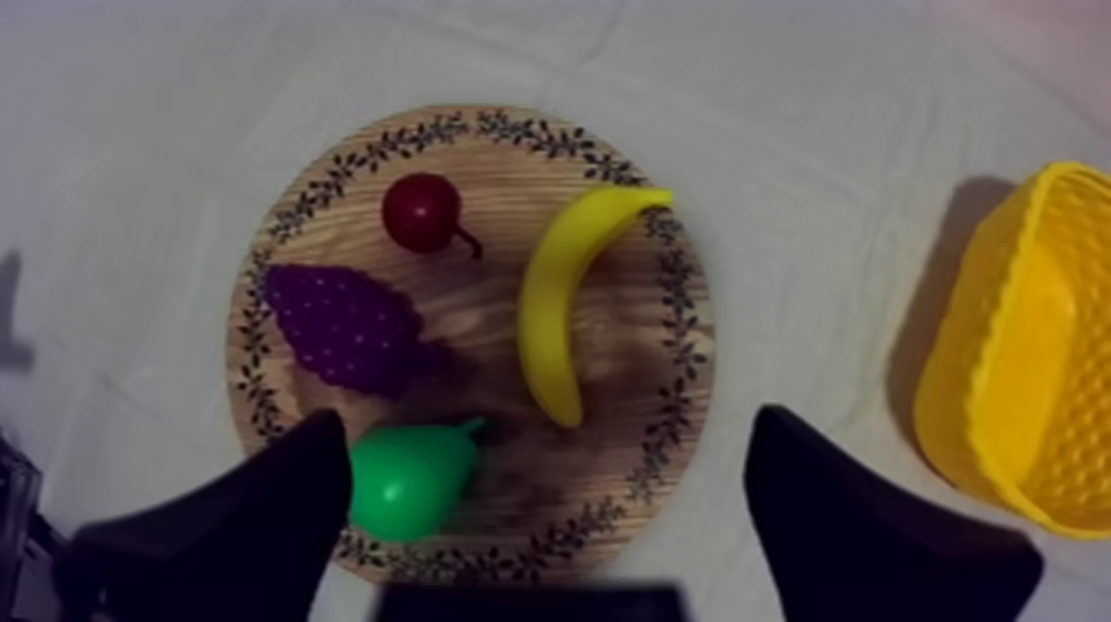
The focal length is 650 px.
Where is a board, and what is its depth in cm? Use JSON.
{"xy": [670, 248], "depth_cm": 37.7}
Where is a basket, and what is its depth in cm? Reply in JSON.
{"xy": [1025, 381], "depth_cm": 38.2}
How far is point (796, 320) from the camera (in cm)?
38.6
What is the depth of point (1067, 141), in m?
0.409
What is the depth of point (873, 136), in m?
0.402
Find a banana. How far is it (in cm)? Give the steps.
Location: (562, 298)
Edges: (532, 395), (620, 186)
Apparent size = sqrt((620 - 532)^2 + (395 - 186)^2) = 227 px
True size ≈ 12.7 cm
Depth = focal length * true size / apparent size = 650 * 12.7 / 227 = 36.4 cm
